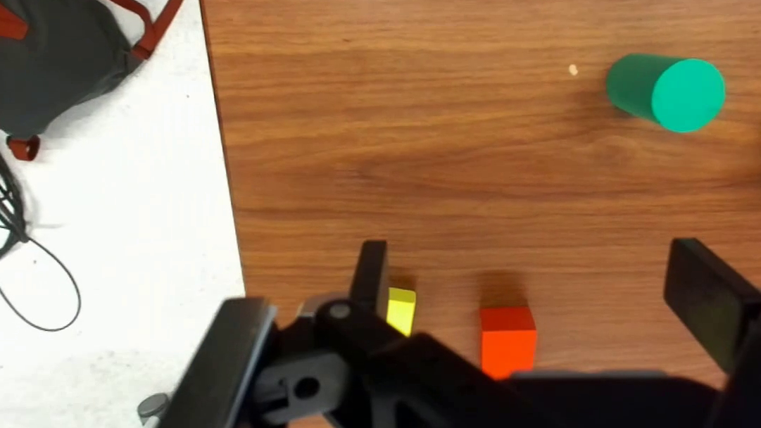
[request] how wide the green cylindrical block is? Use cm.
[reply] 2.9 centimetres.
